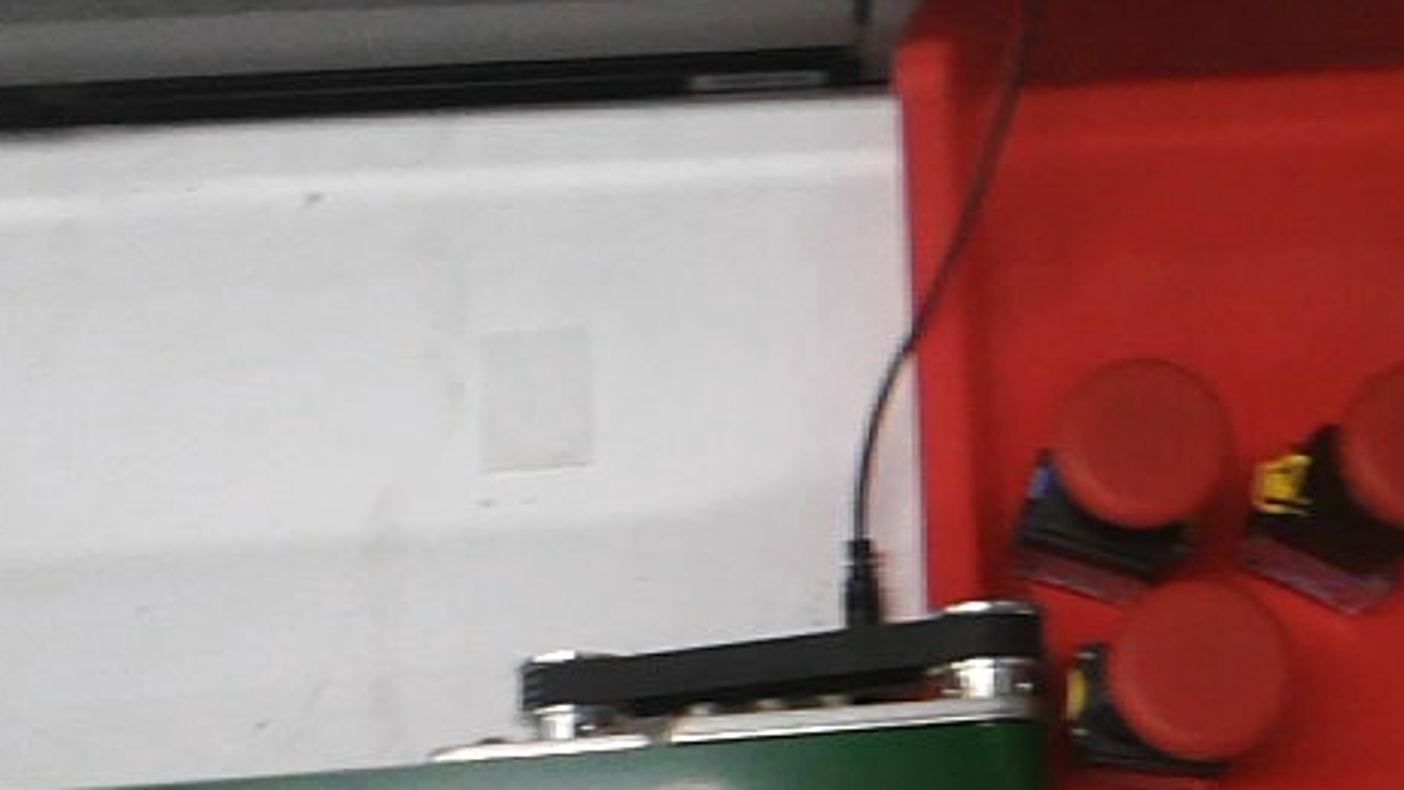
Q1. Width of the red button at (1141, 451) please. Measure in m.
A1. About 0.035 meters

